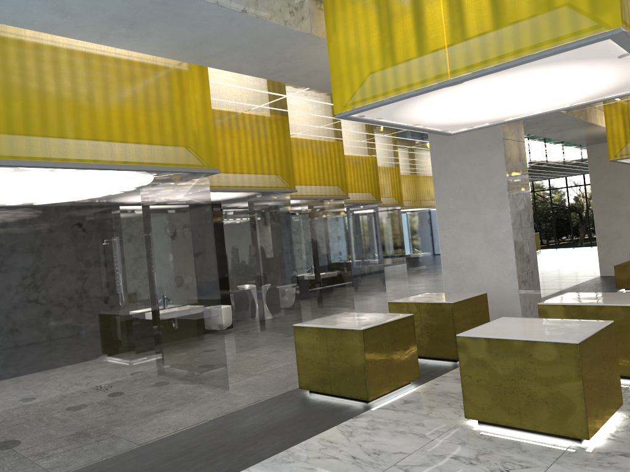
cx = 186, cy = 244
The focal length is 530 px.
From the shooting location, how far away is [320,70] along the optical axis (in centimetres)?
891

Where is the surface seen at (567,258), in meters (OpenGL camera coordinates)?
(23.43, -0.89, -32.37)

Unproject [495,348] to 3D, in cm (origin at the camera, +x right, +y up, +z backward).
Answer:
(368, -125, -628)

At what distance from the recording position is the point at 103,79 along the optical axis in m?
7.98

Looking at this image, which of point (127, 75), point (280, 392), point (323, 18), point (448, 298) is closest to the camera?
point (323, 18)

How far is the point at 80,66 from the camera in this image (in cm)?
775

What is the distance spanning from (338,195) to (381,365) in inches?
434

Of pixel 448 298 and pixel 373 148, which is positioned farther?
pixel 373 148

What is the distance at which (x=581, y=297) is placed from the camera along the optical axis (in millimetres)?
8706

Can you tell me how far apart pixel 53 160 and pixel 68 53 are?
1.64m

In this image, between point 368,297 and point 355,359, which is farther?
point 368,297

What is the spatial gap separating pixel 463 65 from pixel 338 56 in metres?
1.66

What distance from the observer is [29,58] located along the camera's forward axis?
23.8 feet

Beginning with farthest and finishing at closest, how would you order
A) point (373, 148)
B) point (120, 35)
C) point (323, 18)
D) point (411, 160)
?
point (411, 160) > point (373, 148) > point (323, 18) > point (120, 35)

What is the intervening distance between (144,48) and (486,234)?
29.8 ft

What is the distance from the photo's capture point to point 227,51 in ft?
25.1

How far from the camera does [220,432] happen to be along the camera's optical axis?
23.5ft

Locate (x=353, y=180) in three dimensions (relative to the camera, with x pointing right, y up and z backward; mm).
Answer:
(6818, 2611, -21530)

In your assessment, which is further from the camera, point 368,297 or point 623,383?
point 368,297

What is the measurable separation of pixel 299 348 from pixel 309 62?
462cm

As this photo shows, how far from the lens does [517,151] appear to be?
1206 centimetres

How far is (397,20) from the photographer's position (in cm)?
634

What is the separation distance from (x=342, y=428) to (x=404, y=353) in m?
2.14
